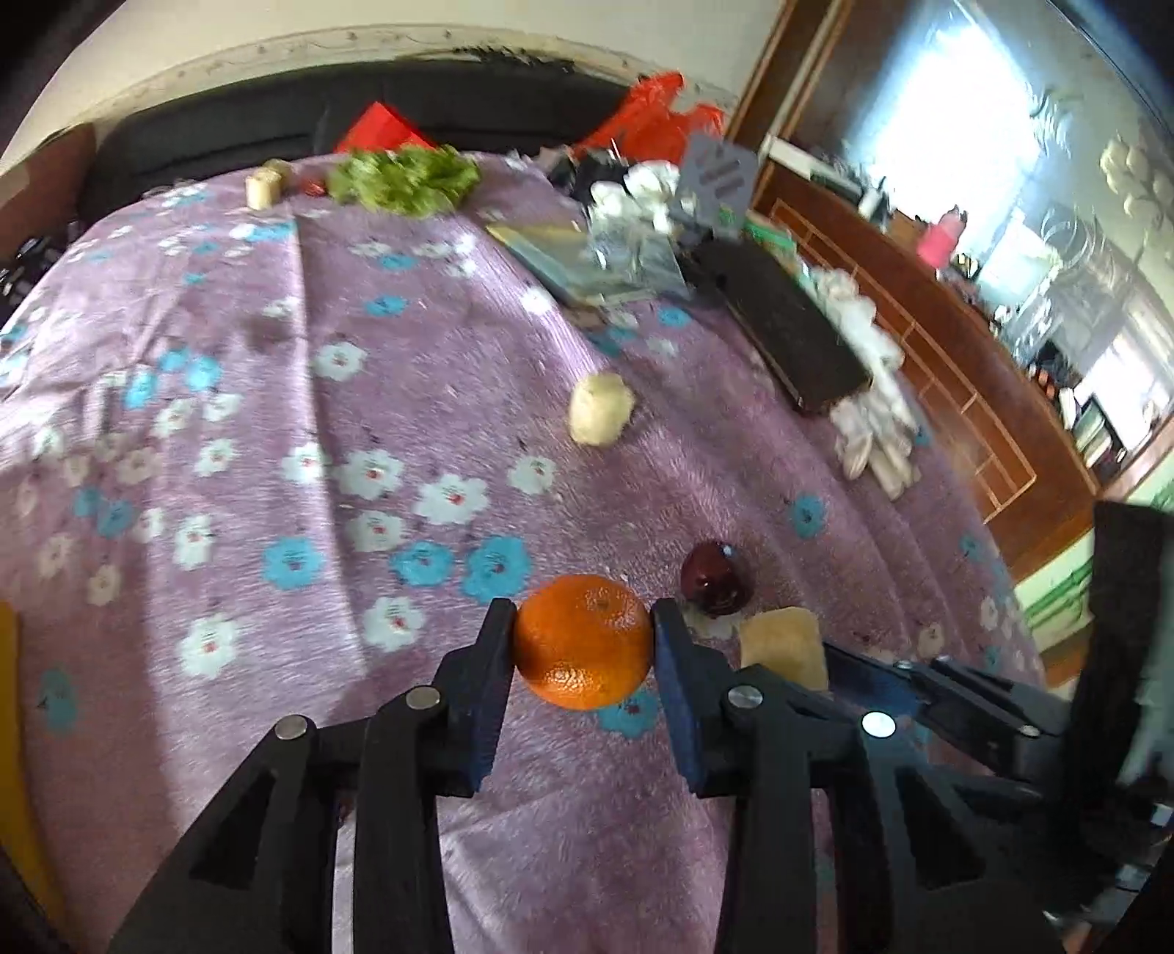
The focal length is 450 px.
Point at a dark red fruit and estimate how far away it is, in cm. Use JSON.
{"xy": [715, 574], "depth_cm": 15.0}
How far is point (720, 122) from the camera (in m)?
0.75
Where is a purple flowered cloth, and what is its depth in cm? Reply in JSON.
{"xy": [283, 439], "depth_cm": 14.9}
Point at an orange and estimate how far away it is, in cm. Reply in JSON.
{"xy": [585, 630], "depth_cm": 10.4}
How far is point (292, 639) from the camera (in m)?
0.11
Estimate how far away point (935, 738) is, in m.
0.14
